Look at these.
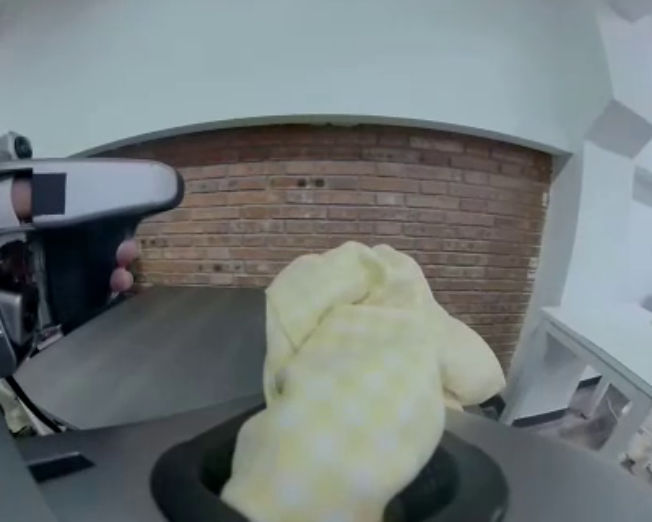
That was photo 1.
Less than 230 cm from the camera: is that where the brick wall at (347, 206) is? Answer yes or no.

Yes.

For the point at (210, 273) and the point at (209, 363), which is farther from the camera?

The point at (210, 273).

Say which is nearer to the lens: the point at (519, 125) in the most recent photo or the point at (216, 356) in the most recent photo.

The point at (216, 356) in the most recent photo.

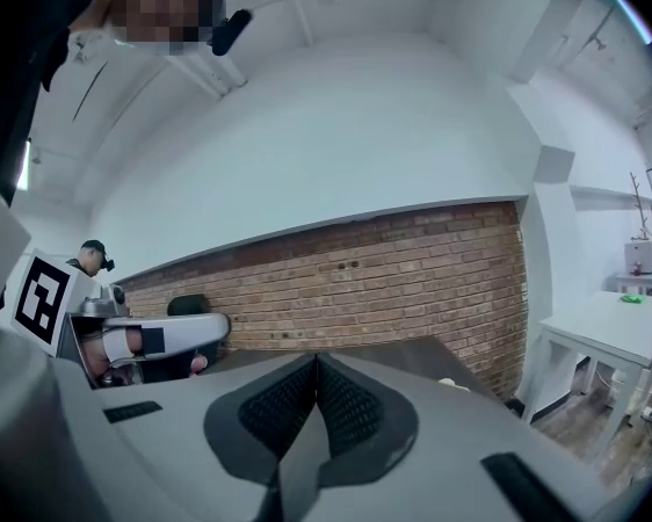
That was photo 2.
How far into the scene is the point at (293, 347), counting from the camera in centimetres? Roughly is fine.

93 cm.

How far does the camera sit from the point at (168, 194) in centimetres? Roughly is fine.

102 cm.

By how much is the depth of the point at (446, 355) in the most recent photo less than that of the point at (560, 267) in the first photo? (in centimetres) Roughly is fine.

23 cm.

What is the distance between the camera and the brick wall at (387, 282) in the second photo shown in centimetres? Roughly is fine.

86 cm.

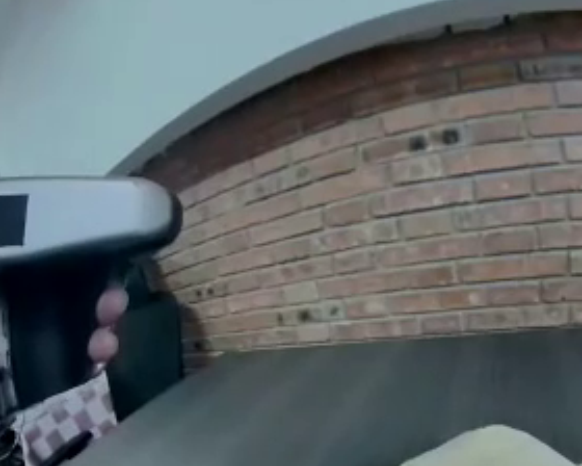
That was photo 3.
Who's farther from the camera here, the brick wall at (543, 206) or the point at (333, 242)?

The point at (333, 242).

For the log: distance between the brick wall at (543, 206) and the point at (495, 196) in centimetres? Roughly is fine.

10 cm.

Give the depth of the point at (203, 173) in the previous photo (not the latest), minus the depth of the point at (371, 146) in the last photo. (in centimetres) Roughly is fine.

25 cm.

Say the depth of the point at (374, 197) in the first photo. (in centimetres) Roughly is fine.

92 cm.

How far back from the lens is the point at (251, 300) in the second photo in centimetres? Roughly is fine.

99 cm.

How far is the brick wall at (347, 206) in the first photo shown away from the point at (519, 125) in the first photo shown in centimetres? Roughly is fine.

72 cm.

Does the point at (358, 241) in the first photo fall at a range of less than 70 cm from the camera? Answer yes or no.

No.

